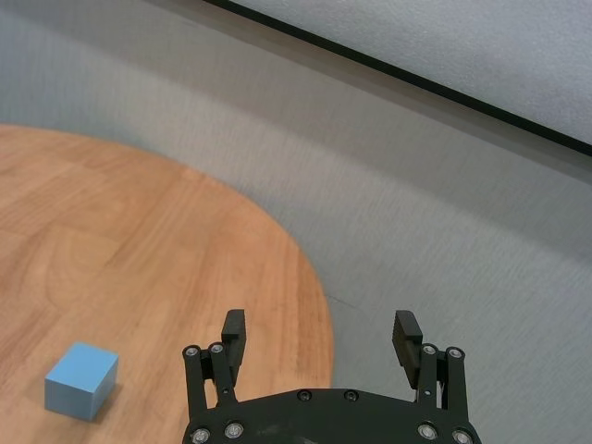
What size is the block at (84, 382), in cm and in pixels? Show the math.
True span ≈ 3.9 cm
Edge pixels: (50, 371), (111, 391)
Span in the image = √((111 - 50)² + (391 - 371)²) = 64 px
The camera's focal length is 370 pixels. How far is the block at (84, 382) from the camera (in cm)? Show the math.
Depth = focal length × true span / span in the image = 370 × 3.9 / 64 = 22.5 cm
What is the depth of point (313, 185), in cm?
54.3
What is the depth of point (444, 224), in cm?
51.2
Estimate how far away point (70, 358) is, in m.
0.22
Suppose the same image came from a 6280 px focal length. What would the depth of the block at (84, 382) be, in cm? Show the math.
Depth = focal length × true span / span in the image = 6280 × 3.9 / 64 = 382.7 cm
